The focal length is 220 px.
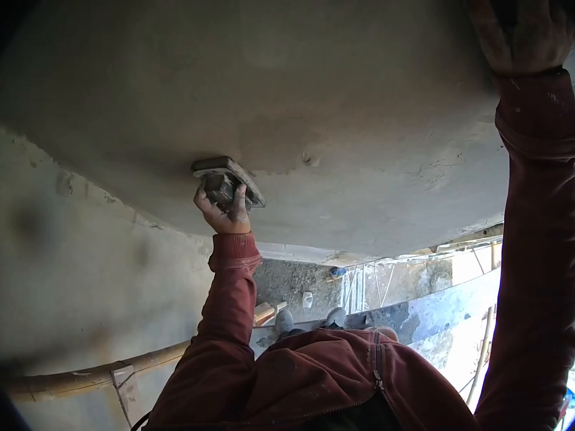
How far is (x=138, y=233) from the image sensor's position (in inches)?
26.35

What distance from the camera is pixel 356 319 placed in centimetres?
116.1

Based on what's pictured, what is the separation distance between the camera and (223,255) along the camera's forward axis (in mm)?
365

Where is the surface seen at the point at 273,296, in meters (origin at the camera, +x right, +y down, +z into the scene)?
(-0.148, 0.811, 2.102)

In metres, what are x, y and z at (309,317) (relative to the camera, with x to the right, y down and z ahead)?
(0.218, 1.032, 2.069)

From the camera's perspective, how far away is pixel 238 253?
37.0cm

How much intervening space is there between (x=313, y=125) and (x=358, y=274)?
3671mm

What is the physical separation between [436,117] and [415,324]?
1.429 metres

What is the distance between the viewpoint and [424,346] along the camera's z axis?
4743 mm

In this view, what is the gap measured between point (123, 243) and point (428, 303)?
5.483ft

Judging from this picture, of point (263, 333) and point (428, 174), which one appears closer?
point (428, 174)

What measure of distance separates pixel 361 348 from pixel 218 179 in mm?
345

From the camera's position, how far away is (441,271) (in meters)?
5.118

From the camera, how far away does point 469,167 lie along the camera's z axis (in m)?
0.232

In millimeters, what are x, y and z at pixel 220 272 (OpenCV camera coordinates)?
(-116, 98, 362)

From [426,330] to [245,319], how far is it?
4.565 feet

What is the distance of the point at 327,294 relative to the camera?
6.942 ft

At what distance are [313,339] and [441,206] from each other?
1.186 ft

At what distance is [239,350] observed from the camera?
29.4 cm
